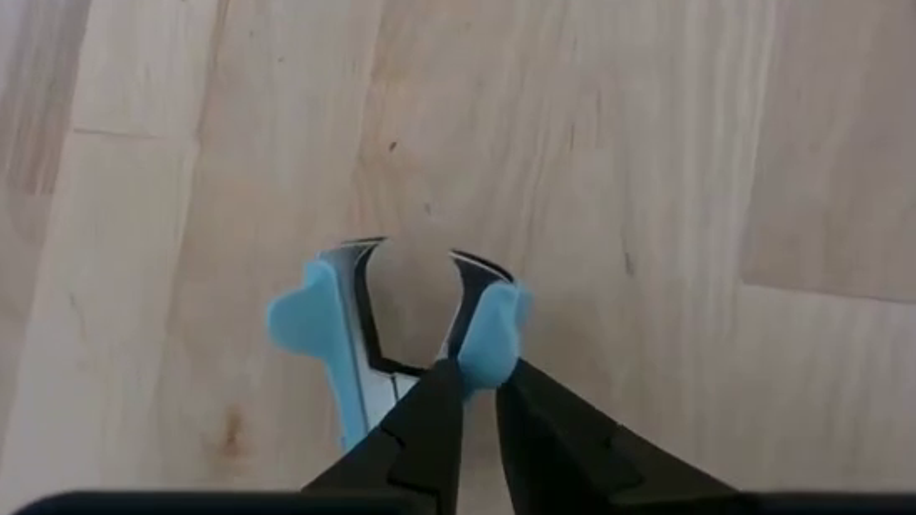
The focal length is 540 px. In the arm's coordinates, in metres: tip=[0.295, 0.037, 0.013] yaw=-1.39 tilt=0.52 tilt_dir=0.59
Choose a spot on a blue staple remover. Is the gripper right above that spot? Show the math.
Blue staple remover: at (328, 323)
Spot straight below the gripper: (486, 371)
Gap right in the image ≈ -0.034 m
Gap up in the image ≈ 0.011 m
Image right, in the arm's axes = (cos(yaw), sin(yaw)) = (cos(-1.39), sin(-1.39)) = (0.180, -0.984)
Image up, in the arm's axes = (-sin(yaw), cos(yaw)) = (0.984, 0.180)
Move = gap right * image right + gap up * image up = -0.034 * (0.180, -0.984) + 0.011 * (0.984, 0.180) = (0.005, 0.035) m
Goal = tip + move = (0.295, 0.037) + (0.005, 0.035) = (0.300, 0.072) m
Length of the move = sqrt(0.005^2 + 0.035^2) = 0.035 m
Lined up (within 0.02 m)? 0.035 >= 0.02, so no
